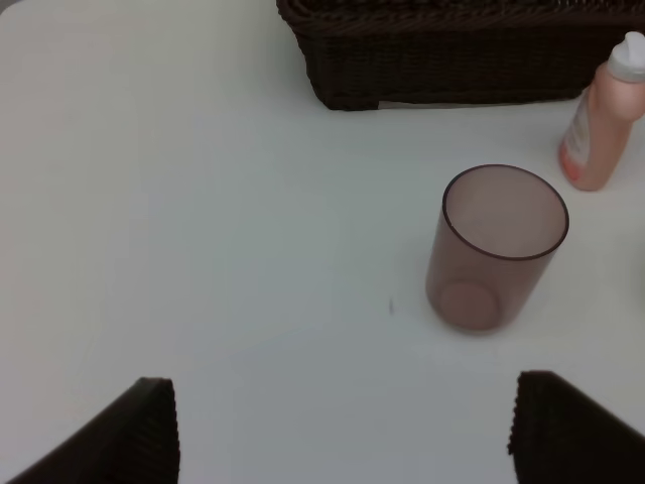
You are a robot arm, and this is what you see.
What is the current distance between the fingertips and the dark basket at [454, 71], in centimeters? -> 42.0
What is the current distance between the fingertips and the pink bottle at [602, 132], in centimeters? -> 38.1
